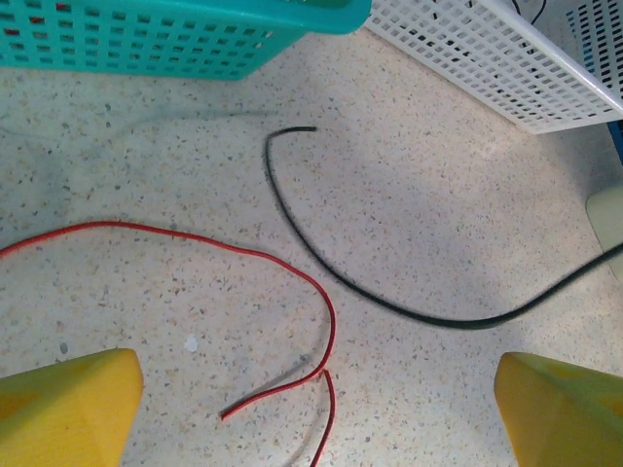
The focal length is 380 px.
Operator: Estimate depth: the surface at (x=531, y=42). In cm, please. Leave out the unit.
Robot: 29.3
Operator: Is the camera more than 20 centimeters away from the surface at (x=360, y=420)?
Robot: yes
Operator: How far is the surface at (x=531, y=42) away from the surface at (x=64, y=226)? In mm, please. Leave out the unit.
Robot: 351
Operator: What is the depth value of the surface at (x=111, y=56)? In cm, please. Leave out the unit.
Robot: 20.7
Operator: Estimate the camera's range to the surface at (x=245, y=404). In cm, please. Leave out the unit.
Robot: 22.5
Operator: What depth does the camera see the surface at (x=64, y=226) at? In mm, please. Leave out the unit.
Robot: 204
